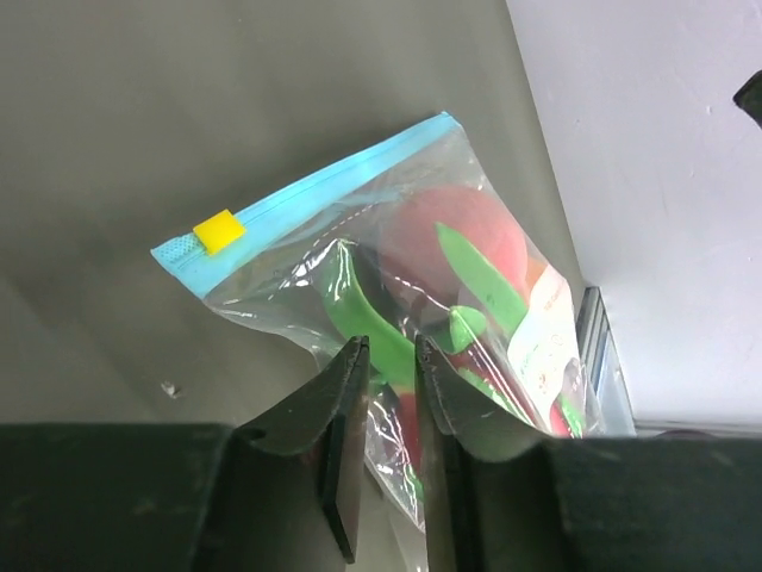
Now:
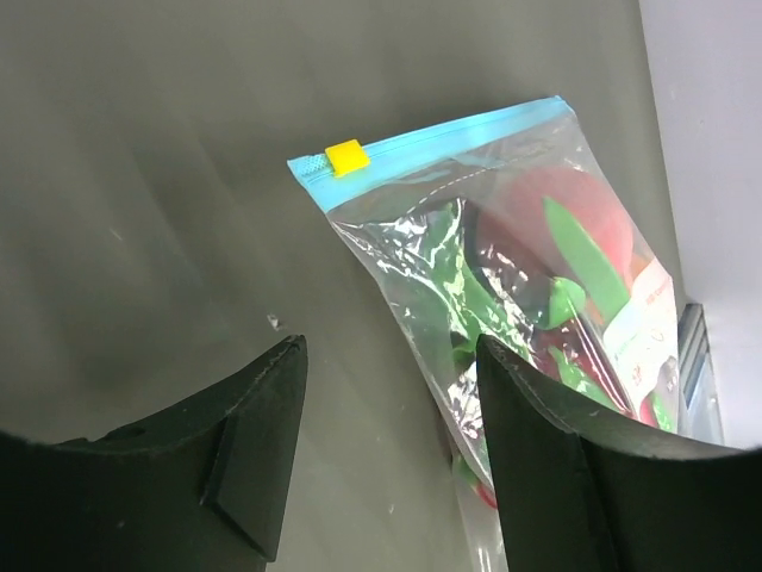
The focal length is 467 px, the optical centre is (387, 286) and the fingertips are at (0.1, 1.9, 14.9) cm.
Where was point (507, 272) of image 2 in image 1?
[407, 305]
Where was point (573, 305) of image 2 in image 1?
[472, 331]
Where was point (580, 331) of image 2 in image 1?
[482, 354]
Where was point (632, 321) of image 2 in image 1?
[533, 331]
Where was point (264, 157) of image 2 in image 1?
[137, 238]
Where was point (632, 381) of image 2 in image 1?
[539, 391]
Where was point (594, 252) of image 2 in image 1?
[490, 270]
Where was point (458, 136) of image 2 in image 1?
[342, 178]
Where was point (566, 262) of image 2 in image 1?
[463, 285]
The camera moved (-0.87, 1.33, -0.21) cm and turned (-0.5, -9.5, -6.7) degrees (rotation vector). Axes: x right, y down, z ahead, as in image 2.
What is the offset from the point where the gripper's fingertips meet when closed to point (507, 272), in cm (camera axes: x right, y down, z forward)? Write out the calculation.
Same point in image 1: (407, 305)
Lens distortion: small
Without the rotation = (407, 305) rotated by (0.5, 9.5, 6.7) degrees = (483, 308)
Shift in y = 308 - 272 = 36 px
Pixels from centre = 308 - 286 = 22 px
Depth = (focal length · move down - pixels from centre · move ahead) / shift = (467 · 1.33 - 22 · (-0.21)) / 36 = (621.11 - (-4.62)) / 36 = 625.73 / 36 = 17.4 cm
Right of the camera = (x - centre x) · depth / focal length = (507 - 387) · 17.4 / 467 = 4.5 cm
Down from the camera = (y - centre y) · depth / focal length = (272 - 286) · 17.4 / 467 = -0.5 cm
From the fingertips = (right, down, depth) - fingertips = (4.5, -0.5, 17.4) - (0.1, 1.9, 14.9) = (4.4, -2.4, 2.5) cm
Between the fingers? no
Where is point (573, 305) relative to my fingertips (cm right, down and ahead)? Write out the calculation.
Same point in image 1: (472, 331)
Lens distortion: small
Without the rotation = (472, 331) rotated by (0.5, 9.5, 6.7) degrees = (549, 343)
Shift in y = 343 - 305 = 38 px
Pixels from centre = 343 - 286 = 57 px
Depth = (focal length · move down - pixels from centre · move ahead) / shift = (467 · 1.33 - 57 · (-0.21)) / 38 = (621.11 - (-11.97)) / 38 = 633.08 / 38 = 16.7 cm
Right of the camera = (x - centre x) · depth / focal length = (573 - 387) · 16.7 / 467 = 6.7 cm
Down from the camera = (y - centre y) · depth / focal length = (305 - 286) · 16.7 / 467 = 0.7 cm
From the fingertips = (right, down, depth) - fingertips = (6.7, 0.7, 16.7) - (0.1, 1.9, 14.9) = (6.6, -1.2, 1.8) cm
Between the fingers? no
